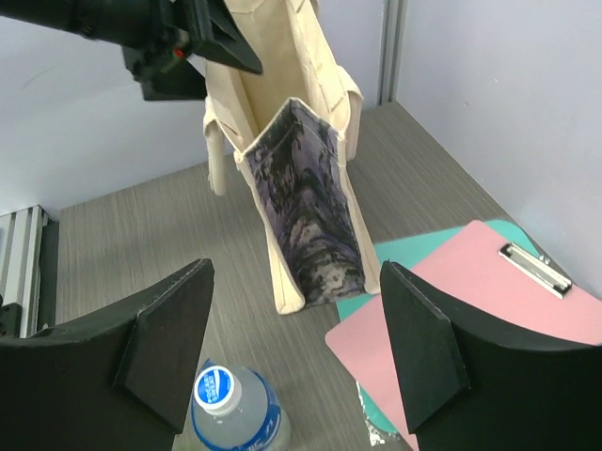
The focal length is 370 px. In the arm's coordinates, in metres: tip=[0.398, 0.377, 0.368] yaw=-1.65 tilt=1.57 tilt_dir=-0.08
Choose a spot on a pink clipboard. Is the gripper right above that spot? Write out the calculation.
Pink clipboard: at (477, 267)
Going straight down, the gripper lands at: (319, 435)
Offset right in the picture ≈ 0.230 m
Offset up in the picture ≈ 0.205 m
Picture right, in the arm's axes = (cos(yaw), sin(yaw)) = (cos(-1.65), sin(-1.65)) = (-0.079, -0.997)
Picture up, in the arm's axes = (-sin(yaw), cos(yaw)) = (0.997, -0.079)
Move = offset right * picture right + offset up * picture up = 0.230 * (-0.079, -0.997) + 0.205 * (0.997, -0.079) = (0.186, -0.246) m
Target = tip + move = (0.398, 0.377) + (0.186, -0.246) = (0.584, 0.131) m
Distance to move = sqrt(0.186^2 + (-0.246)^2) = 0.308 m
Lined up (within 0.02 m)? 0.308 >= 0.02, so no
